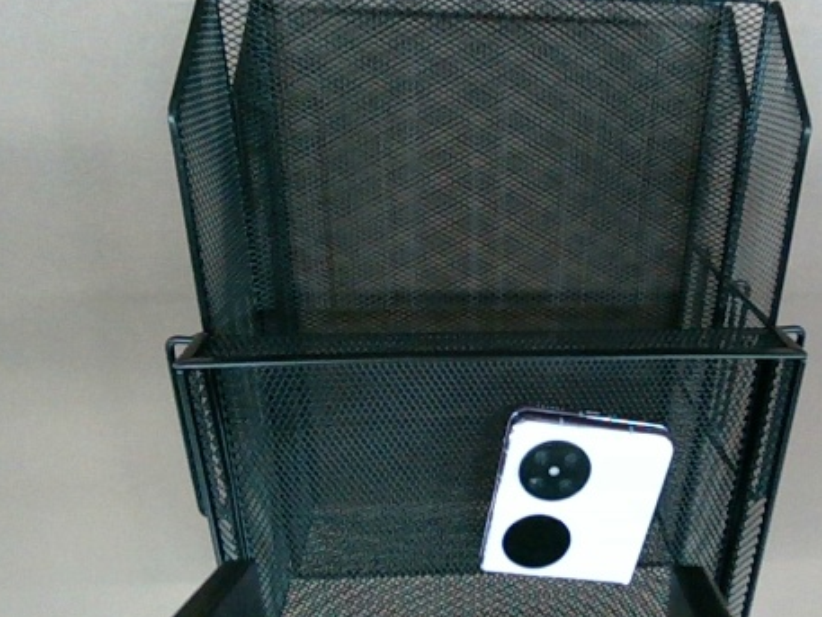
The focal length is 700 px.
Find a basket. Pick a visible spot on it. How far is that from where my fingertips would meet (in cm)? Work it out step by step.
Where the fingertips would meet: pixel (471, 581), depth: about 16.4 cm
Basket: pixel (414, 155), depth: about 38.4 cm
Forward = object depth - fingertip depth = 38.4 - 16.4 = 22.0 cm
Right of the fingertips: about -4.6 cm
Down from the fingertips: about -15.5 cm
Straight-line distance = sqrt(forward^2 + right^2 + down^2) = sqrt(22.0^2 + (-4.6)^2 + (-15.5)^2) = 27.3 cm
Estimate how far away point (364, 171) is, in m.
0.39
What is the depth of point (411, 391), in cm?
43.8
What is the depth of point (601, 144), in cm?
39.1
